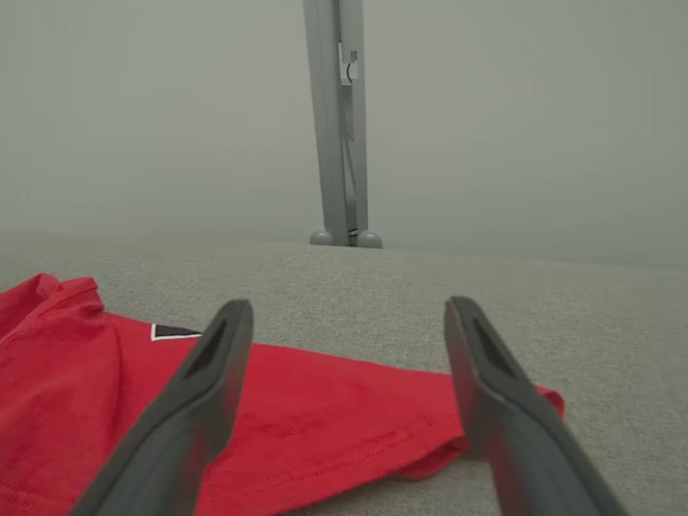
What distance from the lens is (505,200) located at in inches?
26.90

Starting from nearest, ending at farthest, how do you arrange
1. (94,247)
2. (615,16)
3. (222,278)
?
(222,278)
(94,247)
(615,16)

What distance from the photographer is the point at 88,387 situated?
23.6 centimetres

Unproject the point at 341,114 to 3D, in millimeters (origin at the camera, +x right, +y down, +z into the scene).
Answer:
(-5, -208, 695)

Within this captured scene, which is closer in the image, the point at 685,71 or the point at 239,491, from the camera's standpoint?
the point at 239,491

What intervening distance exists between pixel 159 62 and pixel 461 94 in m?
0.44

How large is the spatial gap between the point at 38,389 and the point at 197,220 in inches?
24.85

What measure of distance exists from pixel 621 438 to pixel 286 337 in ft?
0.68

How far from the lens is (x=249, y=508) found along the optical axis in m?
0.20

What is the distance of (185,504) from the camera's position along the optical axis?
0.07 m

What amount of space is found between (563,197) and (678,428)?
46.1 centimetres

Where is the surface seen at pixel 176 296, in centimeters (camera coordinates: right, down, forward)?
(-13.7, 3.1, 38.5)

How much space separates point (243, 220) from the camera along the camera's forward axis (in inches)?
32.02

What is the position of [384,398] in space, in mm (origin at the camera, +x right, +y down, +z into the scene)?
(20, 71, 237)

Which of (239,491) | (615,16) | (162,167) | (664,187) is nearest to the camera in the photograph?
(239,491)

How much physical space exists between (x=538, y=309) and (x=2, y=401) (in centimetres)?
33.8

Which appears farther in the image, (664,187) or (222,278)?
(664,187)

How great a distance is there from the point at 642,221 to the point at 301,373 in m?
0.58

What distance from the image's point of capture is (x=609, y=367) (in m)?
0.29

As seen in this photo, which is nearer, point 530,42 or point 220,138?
point 530,42

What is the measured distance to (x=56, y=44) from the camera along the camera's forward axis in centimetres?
73.5

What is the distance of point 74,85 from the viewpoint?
763mm

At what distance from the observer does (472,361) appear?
0.279ft
